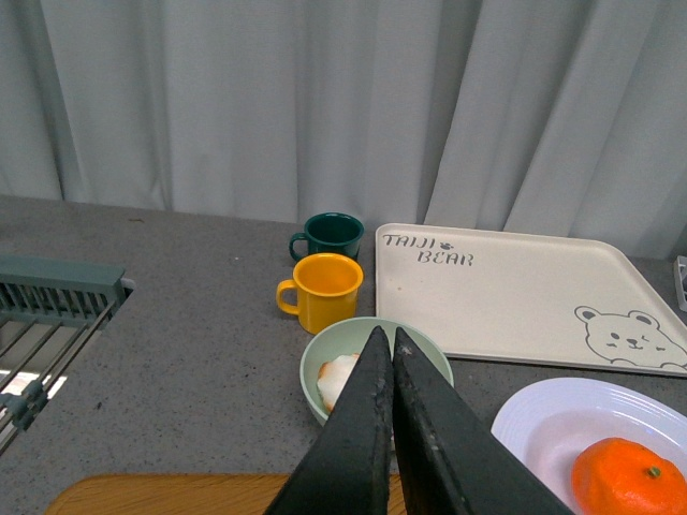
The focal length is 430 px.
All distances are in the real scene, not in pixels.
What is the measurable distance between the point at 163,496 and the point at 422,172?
52.2cm

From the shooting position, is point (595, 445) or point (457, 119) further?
point (457, 119)

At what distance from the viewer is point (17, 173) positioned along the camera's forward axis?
27.72 inches

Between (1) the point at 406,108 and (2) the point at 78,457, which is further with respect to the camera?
(1) the point at 406,108

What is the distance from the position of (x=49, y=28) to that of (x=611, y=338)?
0.814 m

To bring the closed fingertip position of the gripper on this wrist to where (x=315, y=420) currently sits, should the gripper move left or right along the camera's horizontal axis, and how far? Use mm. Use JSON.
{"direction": "left", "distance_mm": 36}

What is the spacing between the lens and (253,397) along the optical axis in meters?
0.415

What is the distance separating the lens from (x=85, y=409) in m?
0.394

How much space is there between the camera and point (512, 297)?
0.570 metres

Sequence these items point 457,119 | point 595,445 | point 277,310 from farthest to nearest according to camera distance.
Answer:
point 457,119 > point 277,310 > point 595,445

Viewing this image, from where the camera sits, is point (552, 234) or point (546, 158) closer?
point (546, 158)

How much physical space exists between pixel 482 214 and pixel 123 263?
0.541m

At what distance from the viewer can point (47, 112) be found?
65.7 cm

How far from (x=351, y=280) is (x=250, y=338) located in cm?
13.2

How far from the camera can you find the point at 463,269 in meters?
0.617

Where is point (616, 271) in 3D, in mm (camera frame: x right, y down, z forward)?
(413, 12, 641)

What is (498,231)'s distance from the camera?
698mm

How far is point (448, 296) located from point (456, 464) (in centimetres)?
51.7

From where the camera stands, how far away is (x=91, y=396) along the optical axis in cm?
40.6

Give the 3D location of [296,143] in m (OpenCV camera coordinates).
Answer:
(-0.068, -0.178, 0.633)

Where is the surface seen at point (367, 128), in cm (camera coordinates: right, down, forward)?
(3.5, -19.3, 60.9)

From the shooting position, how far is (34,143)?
670mm

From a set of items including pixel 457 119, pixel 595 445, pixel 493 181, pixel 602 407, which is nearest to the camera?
pixel 595 445

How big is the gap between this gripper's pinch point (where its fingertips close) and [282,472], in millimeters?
302

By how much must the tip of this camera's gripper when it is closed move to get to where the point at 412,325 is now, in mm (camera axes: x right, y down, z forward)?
(73, 56, 411)

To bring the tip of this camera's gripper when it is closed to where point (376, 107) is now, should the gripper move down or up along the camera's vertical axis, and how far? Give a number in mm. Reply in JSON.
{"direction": "up", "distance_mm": 232}

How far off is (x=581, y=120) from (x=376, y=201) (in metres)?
0.301
